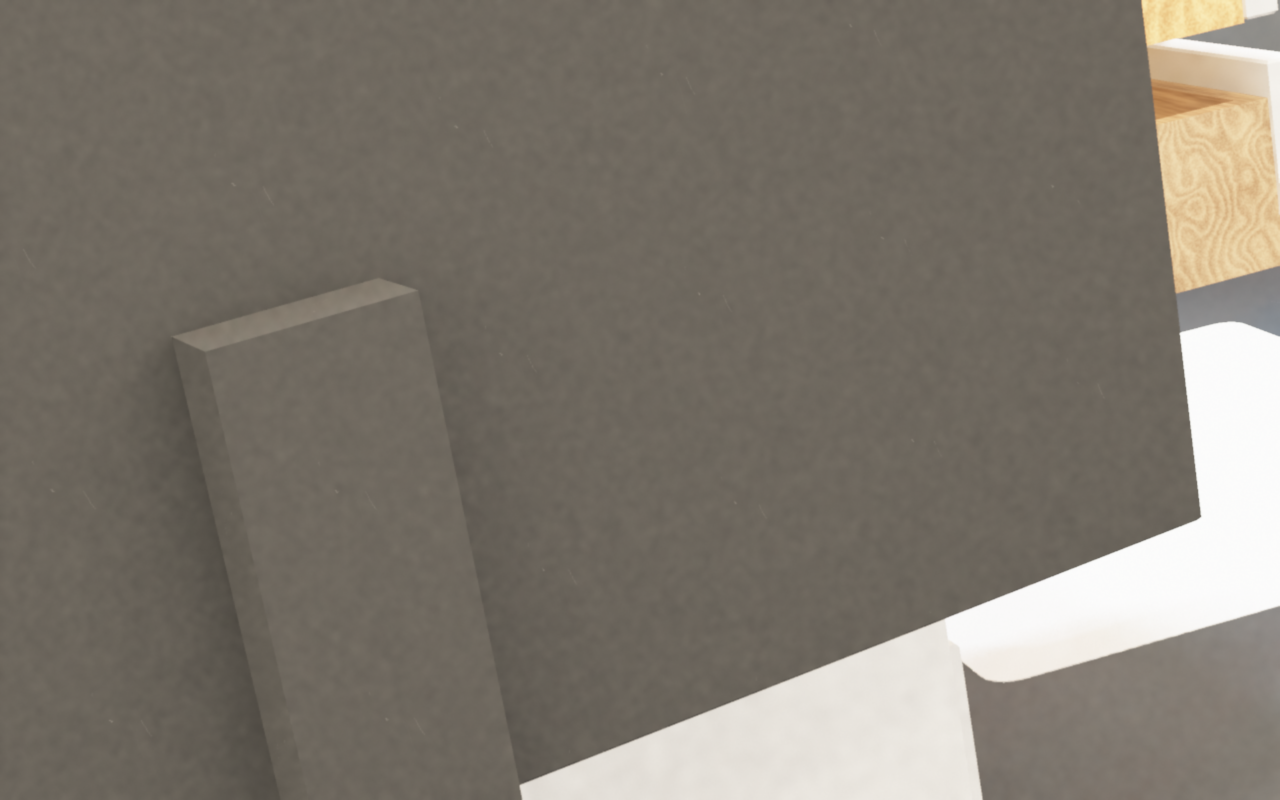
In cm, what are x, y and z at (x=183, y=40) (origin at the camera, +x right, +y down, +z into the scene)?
(-10.8, -8.5, 57.6)

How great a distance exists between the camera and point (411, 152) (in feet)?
1.997

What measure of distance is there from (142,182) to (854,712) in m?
0.328

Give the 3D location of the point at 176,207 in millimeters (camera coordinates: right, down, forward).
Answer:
(-111, -46, 582)

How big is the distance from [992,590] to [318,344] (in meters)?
0.241

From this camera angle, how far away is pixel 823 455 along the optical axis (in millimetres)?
683

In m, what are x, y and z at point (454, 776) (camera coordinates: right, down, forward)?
(-0.047, 0.095, 0.613)

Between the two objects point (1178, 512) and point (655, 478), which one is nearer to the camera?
point (655, 478)

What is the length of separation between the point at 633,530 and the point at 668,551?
13 millimetres

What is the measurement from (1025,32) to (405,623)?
0.250 m

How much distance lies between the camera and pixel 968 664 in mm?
1015

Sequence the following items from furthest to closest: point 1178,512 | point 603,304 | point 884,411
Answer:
1. point 1178,512
2. point 884,411
3. point 603,304

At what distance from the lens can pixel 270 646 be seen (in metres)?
0.586

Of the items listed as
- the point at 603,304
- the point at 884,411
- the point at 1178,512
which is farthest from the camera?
the point at 1178,512

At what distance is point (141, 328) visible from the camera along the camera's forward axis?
22.94 inches

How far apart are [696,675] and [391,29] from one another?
200 mm

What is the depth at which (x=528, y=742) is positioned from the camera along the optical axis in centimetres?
65.3

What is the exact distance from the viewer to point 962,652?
102.8 centimetres

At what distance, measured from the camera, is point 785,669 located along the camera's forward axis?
0.689m

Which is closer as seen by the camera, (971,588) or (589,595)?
(589,595)

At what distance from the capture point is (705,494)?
26.25 inches

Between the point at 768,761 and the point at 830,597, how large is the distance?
0.380 ft
